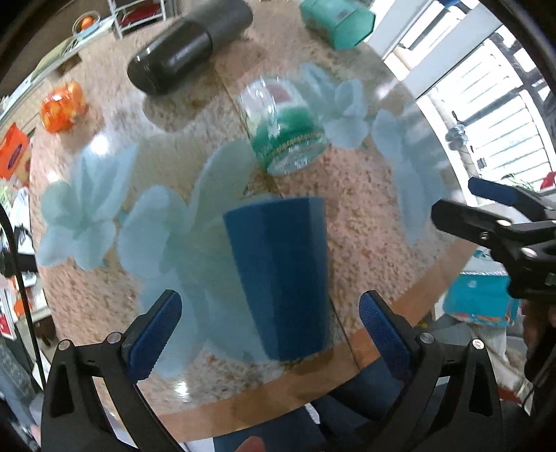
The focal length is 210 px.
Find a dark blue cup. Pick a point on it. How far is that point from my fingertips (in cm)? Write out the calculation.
Where the fingertips would meet: at (273, 286), depth ≈ 13.1 cm
Dark blue cup: at (277, 239), depth ≈ 12.6 cm
Ahead = object depth - fingertip depth = 12.6 - 13.1 = -0.5 cm
Right of the fingertips ≈ 0.2 cm
Down from the fingertips ≈ -3.0 cm
Total distance = √(ahead² + right² + down²) = √((-0.5)² + 0.2² + (-3.0)²) = 3.0 cm
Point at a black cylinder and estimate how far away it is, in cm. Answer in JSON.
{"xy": [157, 69], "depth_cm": 14.6}
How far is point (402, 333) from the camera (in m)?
0.069
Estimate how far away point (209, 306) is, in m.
0.181
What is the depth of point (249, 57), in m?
0.222
